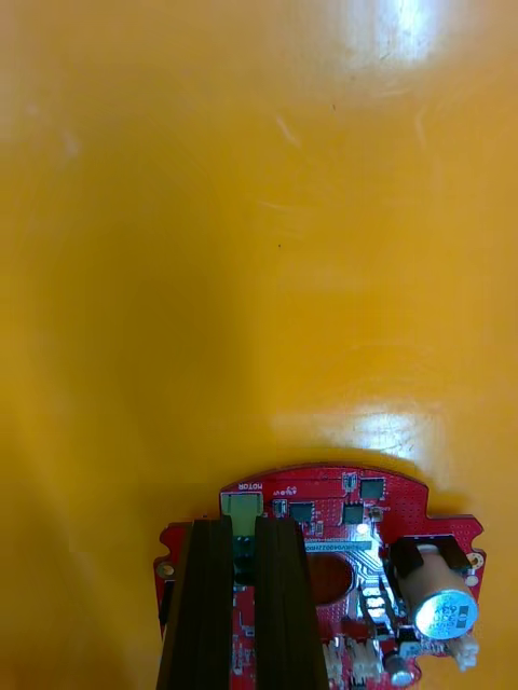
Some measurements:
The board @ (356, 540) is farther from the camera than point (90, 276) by 0.021 m.
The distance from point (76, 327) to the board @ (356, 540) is 0.086 m.
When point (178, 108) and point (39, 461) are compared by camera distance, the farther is point (39, 461).
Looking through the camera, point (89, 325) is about 0.091 m away.
